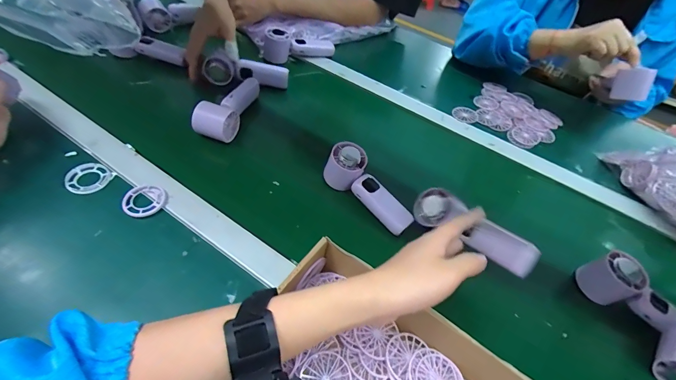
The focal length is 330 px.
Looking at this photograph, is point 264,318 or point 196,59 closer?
point 264,318

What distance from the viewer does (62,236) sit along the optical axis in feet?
1.333

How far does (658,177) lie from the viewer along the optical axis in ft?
1.803

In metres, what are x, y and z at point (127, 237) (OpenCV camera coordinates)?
(-0.270, 0.061, 0.425)

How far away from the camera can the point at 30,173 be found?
1.430ft

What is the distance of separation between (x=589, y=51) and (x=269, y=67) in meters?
0.601

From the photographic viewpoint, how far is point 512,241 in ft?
1.211

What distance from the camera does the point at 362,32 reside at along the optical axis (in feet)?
2.720

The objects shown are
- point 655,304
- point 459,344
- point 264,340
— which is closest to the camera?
point 264,340

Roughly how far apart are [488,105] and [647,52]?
0.389 m

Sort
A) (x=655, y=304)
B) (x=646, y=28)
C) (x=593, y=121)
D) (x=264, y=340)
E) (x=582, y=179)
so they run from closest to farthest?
(x=264, y=340) → (x=655, y=304) → (x=582, y=179) → (x=646, y=28) → (x=593, y=121)

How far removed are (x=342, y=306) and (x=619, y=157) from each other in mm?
652

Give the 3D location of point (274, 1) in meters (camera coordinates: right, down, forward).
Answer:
(-0.144, -0.431, 0.759)

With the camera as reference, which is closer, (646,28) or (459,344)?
(459,344)

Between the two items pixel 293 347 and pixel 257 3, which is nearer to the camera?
pixel 293 347

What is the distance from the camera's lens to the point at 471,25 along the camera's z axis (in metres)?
0.763

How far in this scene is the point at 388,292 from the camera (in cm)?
26.4

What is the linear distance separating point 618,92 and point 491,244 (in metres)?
0.481

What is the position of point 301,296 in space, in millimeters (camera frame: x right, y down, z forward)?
(-28, 83, 260)

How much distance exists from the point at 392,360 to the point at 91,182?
44.7cm

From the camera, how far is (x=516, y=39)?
68.5 cm

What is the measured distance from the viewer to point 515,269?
0.370m

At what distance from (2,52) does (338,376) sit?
769mm
